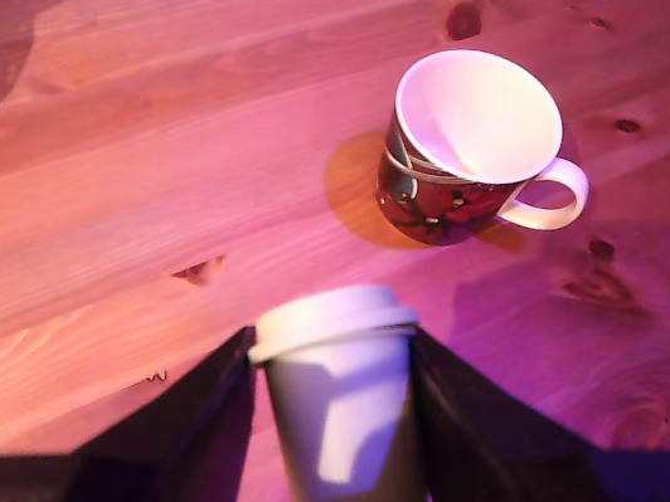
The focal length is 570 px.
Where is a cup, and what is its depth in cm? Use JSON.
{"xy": [475, 123], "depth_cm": 32.6}
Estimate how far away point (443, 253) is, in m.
0.327
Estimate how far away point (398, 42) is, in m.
0.407
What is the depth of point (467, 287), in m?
0.318
